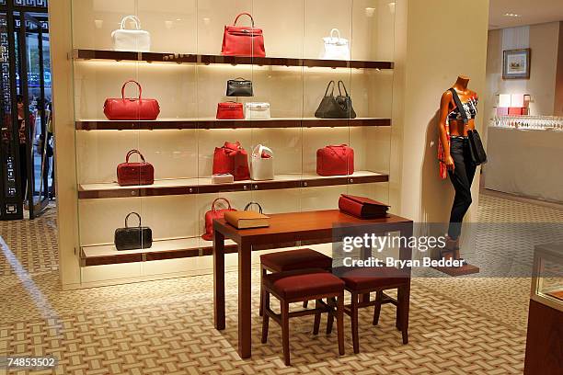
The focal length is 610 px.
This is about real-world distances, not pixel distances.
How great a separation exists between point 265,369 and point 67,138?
244cm

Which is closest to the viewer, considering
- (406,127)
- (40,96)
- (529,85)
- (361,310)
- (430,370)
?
(430,370)

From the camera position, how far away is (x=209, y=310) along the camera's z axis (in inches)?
172

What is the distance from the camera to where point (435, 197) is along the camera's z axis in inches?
222

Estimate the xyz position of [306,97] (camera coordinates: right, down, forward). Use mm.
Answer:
(227, -804, 5445)

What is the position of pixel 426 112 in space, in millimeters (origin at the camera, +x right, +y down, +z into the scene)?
(1303, -674, 5461)

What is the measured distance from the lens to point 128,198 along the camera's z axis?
4848 millimetres

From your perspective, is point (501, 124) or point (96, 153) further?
point (501, 124)

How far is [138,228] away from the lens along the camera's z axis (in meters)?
4.85

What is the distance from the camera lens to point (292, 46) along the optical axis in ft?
17.8

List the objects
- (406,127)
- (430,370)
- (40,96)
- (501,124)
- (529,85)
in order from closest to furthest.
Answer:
(430,370) < (406,127) < (40,96) < (501,124) < (529,85)

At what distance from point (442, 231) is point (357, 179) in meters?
0.96

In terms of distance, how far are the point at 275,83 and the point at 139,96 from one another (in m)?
1.19

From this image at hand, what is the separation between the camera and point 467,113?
17.0 ft

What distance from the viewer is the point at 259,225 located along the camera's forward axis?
3.64m

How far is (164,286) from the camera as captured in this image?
16.2 feet

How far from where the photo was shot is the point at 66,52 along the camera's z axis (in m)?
4.57

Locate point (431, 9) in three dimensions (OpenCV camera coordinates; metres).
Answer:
(1.32, -1.56, 5.33)

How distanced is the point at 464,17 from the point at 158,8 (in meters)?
2.70

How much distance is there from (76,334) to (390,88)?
339 cm

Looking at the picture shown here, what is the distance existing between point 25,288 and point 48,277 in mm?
309

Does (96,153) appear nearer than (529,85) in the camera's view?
Yes
